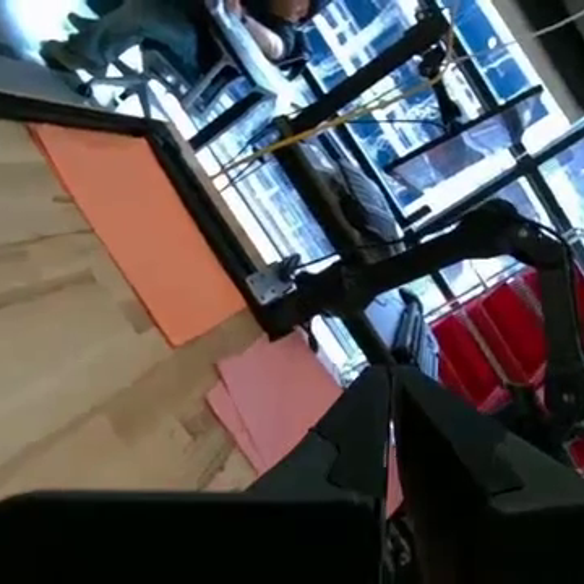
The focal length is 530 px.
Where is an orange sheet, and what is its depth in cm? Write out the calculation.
Pixel: (111, 172)
Edge pixels: (83, 130), (208, 329)
Span in pixels = sqrt((208 - 83)^2 + (329 - 130)^2) = 235 px
True span ≈ 31.1 cm
Distance from the camera = focal length * true span / span in pixels = 530 * 31.1 / 235 = 70.1 cm
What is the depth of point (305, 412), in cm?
80.6
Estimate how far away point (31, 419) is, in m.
0.409
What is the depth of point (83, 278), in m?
0.550
